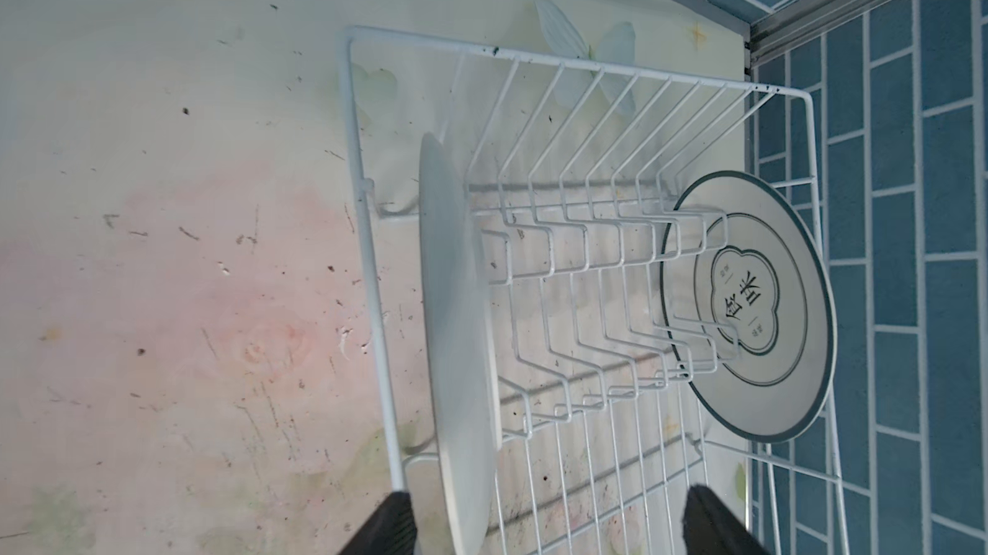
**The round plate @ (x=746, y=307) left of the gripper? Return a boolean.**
False

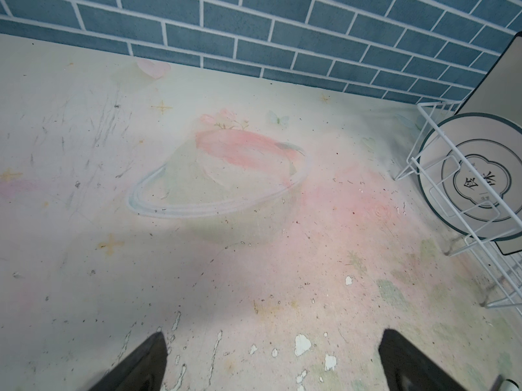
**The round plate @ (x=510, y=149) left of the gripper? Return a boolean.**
False

